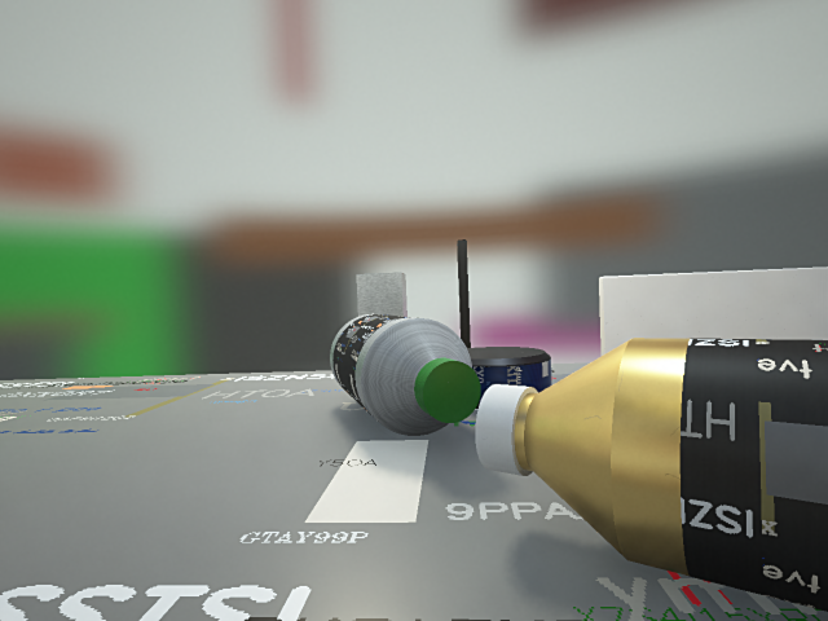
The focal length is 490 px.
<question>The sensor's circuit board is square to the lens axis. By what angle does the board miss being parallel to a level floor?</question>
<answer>Approximately 88 degrees</answer>
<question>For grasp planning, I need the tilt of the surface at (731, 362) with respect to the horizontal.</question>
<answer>Approximately 29 degrees</answer>
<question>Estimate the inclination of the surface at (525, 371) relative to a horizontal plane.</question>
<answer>Approximately 90 degrees</answer>
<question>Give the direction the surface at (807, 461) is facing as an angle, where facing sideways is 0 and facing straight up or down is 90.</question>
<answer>Approximately 17 degrees</answer>
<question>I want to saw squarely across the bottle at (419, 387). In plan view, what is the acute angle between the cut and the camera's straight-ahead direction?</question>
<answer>Approximately 72 degrees</answer>
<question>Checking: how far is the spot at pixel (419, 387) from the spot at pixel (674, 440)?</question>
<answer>Approximately 13 cm</answer>
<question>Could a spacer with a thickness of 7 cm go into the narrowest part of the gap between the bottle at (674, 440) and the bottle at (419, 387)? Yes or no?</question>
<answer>No</answer>
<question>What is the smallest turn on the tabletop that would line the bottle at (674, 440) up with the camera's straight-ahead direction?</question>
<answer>Approximately 56 degrees</answer>
